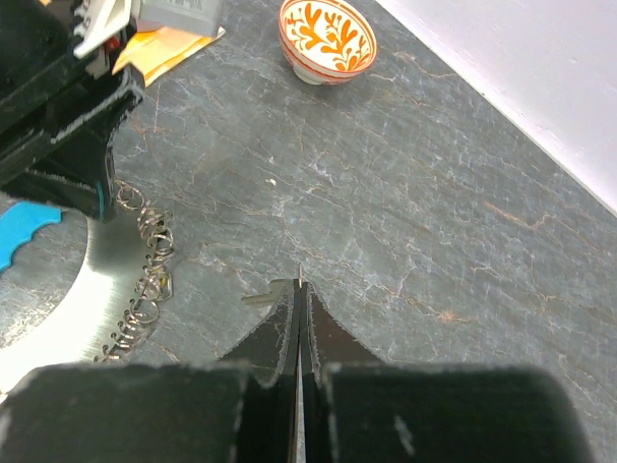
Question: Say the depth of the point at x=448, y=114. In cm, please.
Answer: about 53.7 cm

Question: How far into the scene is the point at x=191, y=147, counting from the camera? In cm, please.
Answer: about 38.5 cm

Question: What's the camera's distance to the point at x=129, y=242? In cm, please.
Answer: about 33.2 cm

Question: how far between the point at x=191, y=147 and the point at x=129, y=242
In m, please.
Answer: about 0.112 m

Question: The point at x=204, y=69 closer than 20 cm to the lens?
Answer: no

